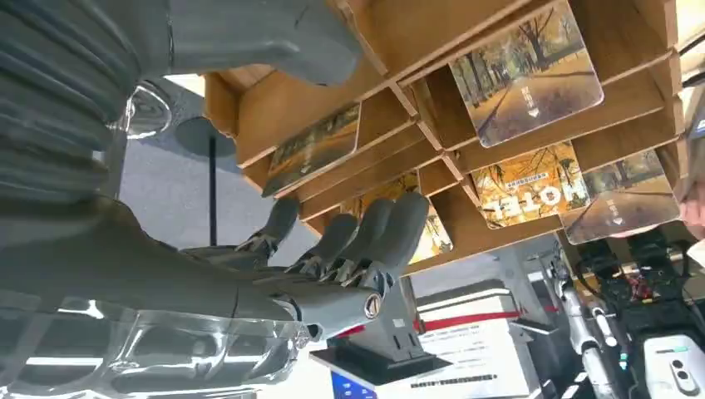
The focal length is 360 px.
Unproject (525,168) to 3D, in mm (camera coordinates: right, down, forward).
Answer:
(98, -19, 204)

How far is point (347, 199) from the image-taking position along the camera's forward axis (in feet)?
0.724

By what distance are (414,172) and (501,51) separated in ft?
0.241

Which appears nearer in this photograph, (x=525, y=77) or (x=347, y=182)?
(x=525, y=77)

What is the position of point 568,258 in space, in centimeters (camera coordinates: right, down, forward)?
(113.1, 29.8, 187.9)

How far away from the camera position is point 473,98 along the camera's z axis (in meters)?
0.176

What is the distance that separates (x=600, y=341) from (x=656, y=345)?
0.845 feet

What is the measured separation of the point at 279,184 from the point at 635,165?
0.191 meters

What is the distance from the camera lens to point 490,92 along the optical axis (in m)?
0.172

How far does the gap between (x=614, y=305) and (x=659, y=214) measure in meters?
1.819

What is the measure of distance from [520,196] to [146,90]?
1323mm

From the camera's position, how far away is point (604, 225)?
0.670 ft

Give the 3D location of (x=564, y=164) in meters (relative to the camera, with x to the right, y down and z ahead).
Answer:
(0.116, -0.021, 0.195)

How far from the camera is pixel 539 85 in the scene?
0.163 meters

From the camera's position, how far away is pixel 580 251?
6.097 ft

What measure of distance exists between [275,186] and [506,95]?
118mm

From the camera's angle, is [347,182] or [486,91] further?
[347,182]

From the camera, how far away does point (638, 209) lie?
0.643 ft

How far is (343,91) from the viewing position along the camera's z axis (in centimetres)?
17.4

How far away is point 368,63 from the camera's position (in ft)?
0.549
